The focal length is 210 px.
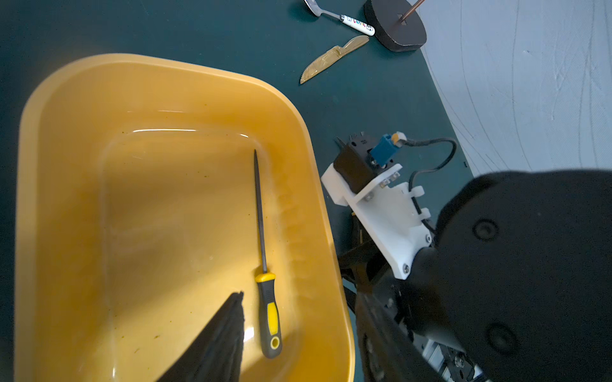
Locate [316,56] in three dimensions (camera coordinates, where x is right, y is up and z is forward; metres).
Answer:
(0.019, 0.181, 0.319)

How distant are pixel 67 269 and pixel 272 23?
1.031 feet

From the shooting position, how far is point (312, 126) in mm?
282

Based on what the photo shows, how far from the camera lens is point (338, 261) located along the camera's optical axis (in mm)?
168

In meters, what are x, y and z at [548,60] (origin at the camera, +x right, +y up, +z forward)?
(0.478, 0.231, 0.416)

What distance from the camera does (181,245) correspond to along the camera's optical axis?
169 mm

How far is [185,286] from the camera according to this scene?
0.538 ft

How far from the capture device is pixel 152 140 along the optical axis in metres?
0.176

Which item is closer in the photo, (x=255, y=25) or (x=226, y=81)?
(x=226, y=81)

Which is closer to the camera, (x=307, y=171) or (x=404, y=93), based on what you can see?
(x=307, y=171)

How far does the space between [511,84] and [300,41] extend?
481 millimetres

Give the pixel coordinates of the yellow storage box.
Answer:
[165,73]

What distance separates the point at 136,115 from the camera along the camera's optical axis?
0.164 m

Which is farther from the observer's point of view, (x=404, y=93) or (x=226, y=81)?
(x=404, y=93)

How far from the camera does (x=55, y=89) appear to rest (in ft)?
0.349

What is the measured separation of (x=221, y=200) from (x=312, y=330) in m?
0.134

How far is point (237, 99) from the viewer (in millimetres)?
182

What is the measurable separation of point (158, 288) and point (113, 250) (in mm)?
39
